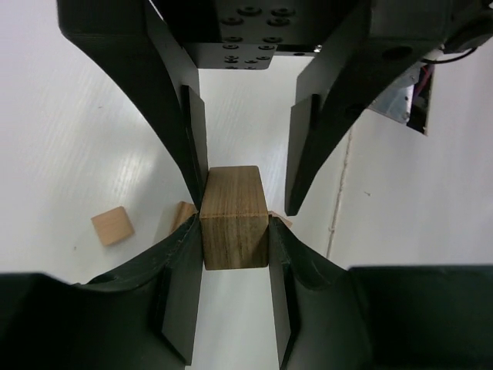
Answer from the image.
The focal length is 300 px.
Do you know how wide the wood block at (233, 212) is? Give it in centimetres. 2.9
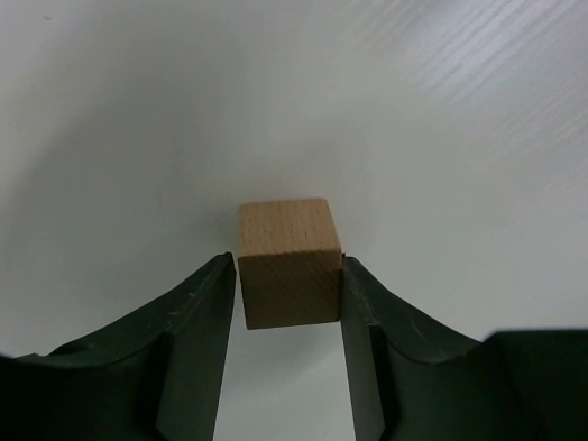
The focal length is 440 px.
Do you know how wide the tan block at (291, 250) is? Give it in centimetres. 3.0
